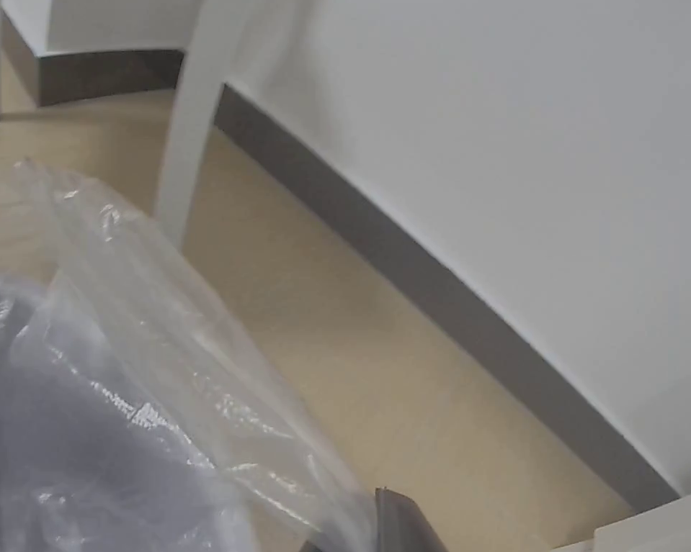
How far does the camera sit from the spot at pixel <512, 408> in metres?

0.549 metres

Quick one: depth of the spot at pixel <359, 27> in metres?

0.484 metres

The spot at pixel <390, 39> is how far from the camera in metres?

0.469 metres

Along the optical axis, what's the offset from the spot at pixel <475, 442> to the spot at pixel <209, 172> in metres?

0.135 metres

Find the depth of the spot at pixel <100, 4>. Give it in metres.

0.483 metres

